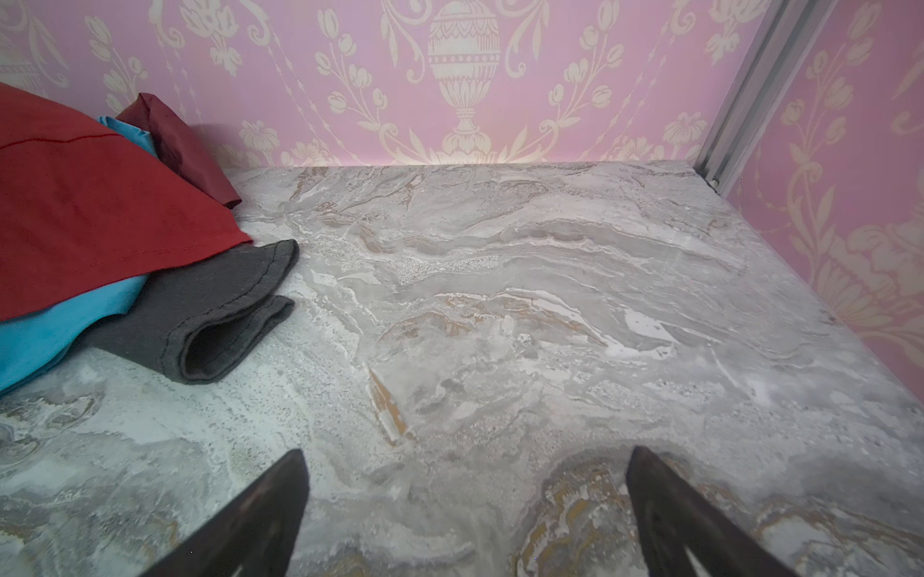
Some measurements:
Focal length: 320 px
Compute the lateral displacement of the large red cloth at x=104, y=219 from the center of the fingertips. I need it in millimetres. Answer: 298 millimetres left.
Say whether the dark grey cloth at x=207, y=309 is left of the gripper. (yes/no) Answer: Yes.
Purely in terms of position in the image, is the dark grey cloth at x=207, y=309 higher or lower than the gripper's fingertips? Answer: Higher.
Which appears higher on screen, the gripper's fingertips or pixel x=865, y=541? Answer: The gripper's fingertips.
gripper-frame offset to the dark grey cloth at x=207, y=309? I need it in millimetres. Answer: 179 millimetres left, 32 millimetres down, 136 millimetres forward.
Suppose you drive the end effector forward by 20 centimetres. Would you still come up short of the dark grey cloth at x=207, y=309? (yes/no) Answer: No.
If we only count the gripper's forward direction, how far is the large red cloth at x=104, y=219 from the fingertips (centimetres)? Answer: Approximately 20.5 centimetres.
